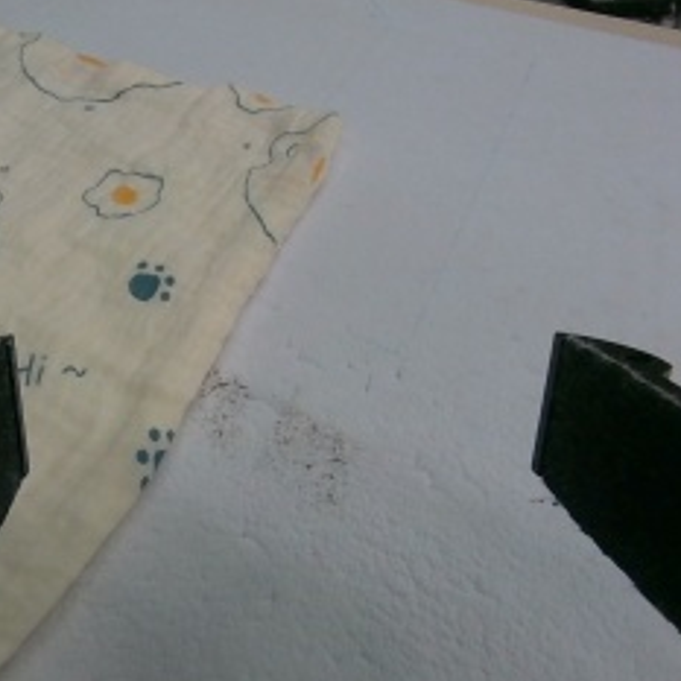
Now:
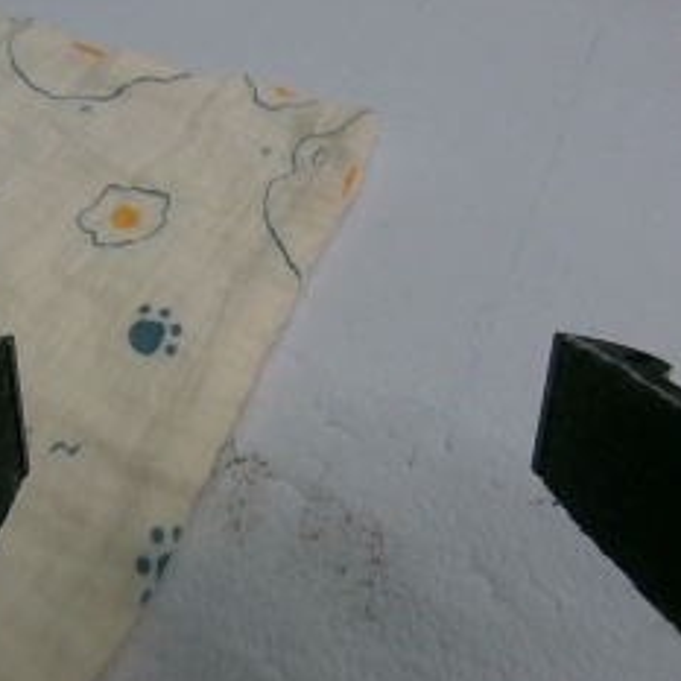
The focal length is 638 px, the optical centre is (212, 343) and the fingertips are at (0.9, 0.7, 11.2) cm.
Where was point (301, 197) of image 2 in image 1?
[276, 182]
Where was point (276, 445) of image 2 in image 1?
[254, 373]
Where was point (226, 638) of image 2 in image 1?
[211, 518]
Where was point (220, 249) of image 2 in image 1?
[207, 221]
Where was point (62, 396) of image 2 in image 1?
[72, 331]
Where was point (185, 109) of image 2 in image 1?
[177, 110]
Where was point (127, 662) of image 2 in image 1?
[127, 534]
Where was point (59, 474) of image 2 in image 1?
[70, 391]
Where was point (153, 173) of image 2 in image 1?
[149, 161]
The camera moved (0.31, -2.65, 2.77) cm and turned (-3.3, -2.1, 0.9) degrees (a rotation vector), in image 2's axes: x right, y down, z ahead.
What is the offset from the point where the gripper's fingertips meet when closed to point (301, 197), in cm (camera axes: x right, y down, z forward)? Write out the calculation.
Same point in image 1: (276, 182)
Lens distortion: small
With the camera's turn undone = (276, 182) rotated by (3.3, 2.1, -0.9) degrees = (298, 140)
Disparity in y = 140 − 197 = -57 px
Pixels from centre = 140 − 343 = -203 px
Depth = (focal length × move down − pixels from centre × move ahead) ÷ disparity = (638 × (-2.65) − (-203) × 2.77) ÷ (-57) = (-1690.7 − (-562.31)) ÷ (-57) = -1128.39 ÷ (-57) = 19.8 cm
Right of the camera = (x − centre x) × depth ÷ focal length = (301 − 212) × 19.8 ÷ 638 = 2.8 cm
Down from the camera = (y − centre y) × depth ÷ focal length = (197 − 343) × 19.8 ÷ 638 = -4.5 cm
From the fingertips = (right, down, depth) − fingertips = (2.8, -4.5, 19.8) − (0.9, 0.7, 11.2) = (1.9, -5.2, 8.6) cm
Between the fingers? no
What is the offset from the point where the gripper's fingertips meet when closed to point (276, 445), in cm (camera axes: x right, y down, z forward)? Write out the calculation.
Same point in image 1: (254, 373)
Lens distortion: small
With the camera's turn undone = (254, 373) rotated by (3.3, 2.1, -0.9) degrees = (278, 335)
Disparity in y = 335 − 445 = -110 px
Pixels from centre = 335 − 343 = -8 px
Depth = (focal length × move down − pixels from centre × move ahead) ÷ disparity = (638 × (-2.65) − (-8) × 2.77) ÷ (-110) = (-1690.7 − (-22.16)) ÷ (-110) = -1668.54 ÷ (-110) = 15.2 cm
Right of the camera = (x − centre x) × depth ÷ focal length = (276 − 212) × 15.2 ÷ 638 = 1.5 cm
Down from the camera = (y − centre y) × depth ÷ focal length = (445 − 343) × 15.2 ÷ 638 = 2.4 cm
From the fingertips = (right, down, depth) − fingertips = (1.5, 2.4, 15.2) − (0.9, 0.7, 11.2) = (0.6, 1.7, 4.0) cm
Between the fingers? no
